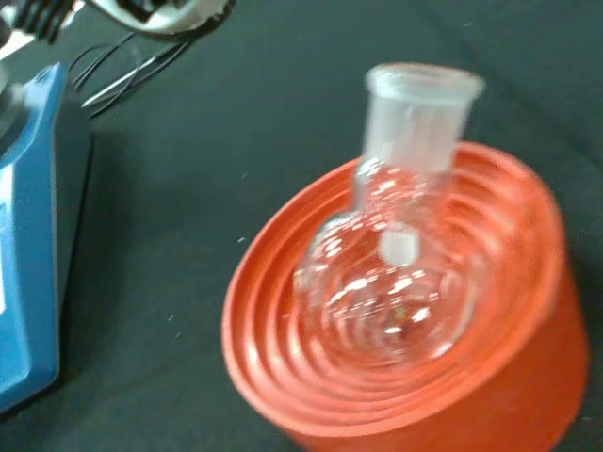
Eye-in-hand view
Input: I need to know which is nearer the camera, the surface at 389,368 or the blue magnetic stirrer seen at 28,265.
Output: Of the surface at 389,368 and the blue magnetic stirrer seen at 28,265, nearest the camera position is the surface at 389,368.
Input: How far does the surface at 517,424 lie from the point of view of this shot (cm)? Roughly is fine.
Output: The surface at 517,424 sits 14 cm from the camera.
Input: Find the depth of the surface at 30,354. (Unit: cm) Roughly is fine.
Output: The picture puts the surface at 30,354 at a depth of 25 cm.
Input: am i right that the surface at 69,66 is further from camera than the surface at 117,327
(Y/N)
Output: Y
